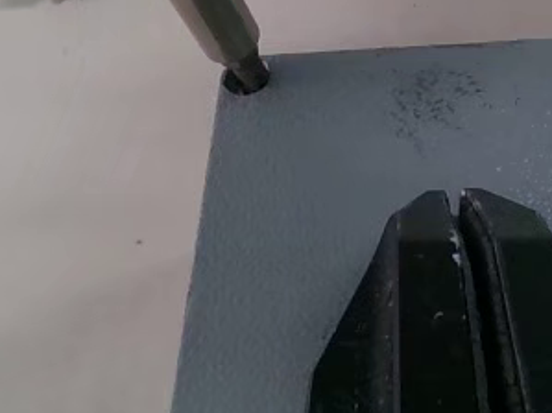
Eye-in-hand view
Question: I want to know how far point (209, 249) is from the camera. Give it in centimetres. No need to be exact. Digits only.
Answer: 11

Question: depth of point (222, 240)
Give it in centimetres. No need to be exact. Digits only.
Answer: 11

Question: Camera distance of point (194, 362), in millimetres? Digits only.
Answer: 101

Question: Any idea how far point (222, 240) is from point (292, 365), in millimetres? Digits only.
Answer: 22

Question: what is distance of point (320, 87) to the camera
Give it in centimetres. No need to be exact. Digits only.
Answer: 12

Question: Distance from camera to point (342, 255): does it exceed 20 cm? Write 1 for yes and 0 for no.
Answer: 0

